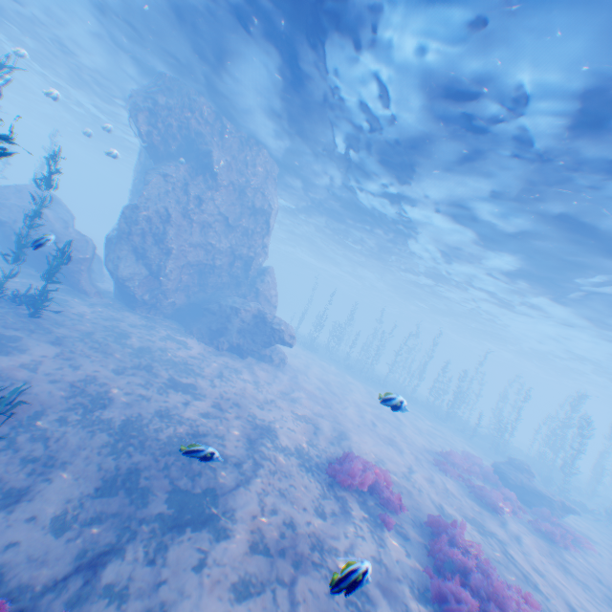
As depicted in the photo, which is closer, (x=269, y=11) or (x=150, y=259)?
(x=269, y=11)

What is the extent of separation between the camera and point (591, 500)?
2677 centimetres

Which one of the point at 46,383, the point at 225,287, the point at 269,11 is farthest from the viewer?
the point at 225,287

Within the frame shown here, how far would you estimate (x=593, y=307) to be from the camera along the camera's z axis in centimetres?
2041

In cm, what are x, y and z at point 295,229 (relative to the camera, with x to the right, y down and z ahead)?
(-145, -1005, 4047)

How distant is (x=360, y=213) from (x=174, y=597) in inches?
915

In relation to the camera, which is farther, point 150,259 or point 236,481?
point 150,259

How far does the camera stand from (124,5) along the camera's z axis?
1322cm

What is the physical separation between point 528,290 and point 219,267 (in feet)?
73.6

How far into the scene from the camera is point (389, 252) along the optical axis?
3030cm

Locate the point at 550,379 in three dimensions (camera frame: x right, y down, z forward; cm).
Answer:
(5068, 1517, 6347)

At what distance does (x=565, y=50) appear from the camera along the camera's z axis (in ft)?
24.0

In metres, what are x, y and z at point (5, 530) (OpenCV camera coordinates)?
(-4.73, 3.53, 4.81)

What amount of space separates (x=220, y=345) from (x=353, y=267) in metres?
32.5

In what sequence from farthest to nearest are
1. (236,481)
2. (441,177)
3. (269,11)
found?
(441,177) → (269,11) → (236,481)

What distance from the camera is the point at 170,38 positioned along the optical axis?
45.8 feet

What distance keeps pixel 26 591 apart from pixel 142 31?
791 inches

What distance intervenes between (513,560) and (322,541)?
7683 millimetres

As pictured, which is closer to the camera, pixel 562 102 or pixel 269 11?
pixel 562 102

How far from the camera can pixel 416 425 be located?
22938 millimetres

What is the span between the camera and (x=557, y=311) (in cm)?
2412

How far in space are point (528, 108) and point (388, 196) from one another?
9.83 meters

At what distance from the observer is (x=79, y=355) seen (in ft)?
31.9
